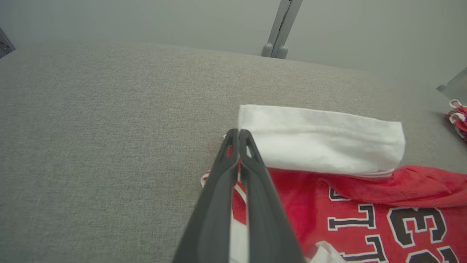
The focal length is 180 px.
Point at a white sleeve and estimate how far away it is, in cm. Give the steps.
Pixel: (320, 138)
Opposite edges: (317, 172), (323, 110)
Apparent size = √((323 − 317)² + (172 − 110)²) = 62 px
Actual size ≈ 4.8 cm
Depth = focal length × actual size ÷ apparent size = 180 × 4.8 ÷ 62 = 13.9 cm
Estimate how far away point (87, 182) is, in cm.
16.4
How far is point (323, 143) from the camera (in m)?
0.136
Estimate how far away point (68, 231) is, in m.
0.139
